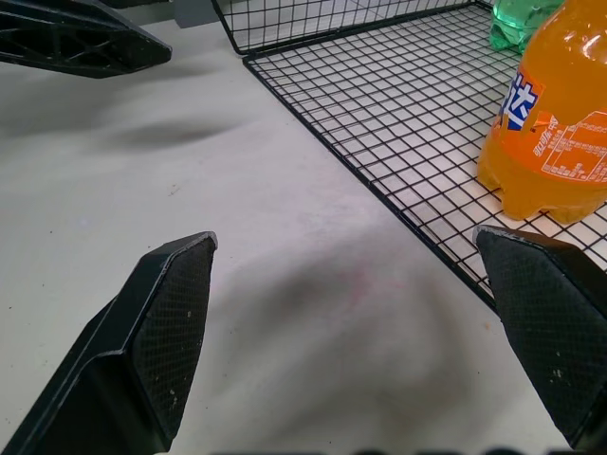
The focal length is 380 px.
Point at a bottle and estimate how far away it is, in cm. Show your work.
Location: (544, 149)
Endpoints: (542, 26), (542, 209)
Size in the image = 209 - 26 = 183 px
True size ≈ 8.2 cm
Distance from the camera = focal length * true size / size in the image = 380 * 8.2 / 183 = 17.0 cm
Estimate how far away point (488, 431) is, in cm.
12.4
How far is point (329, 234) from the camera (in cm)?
18.0
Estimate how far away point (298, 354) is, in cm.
14.1
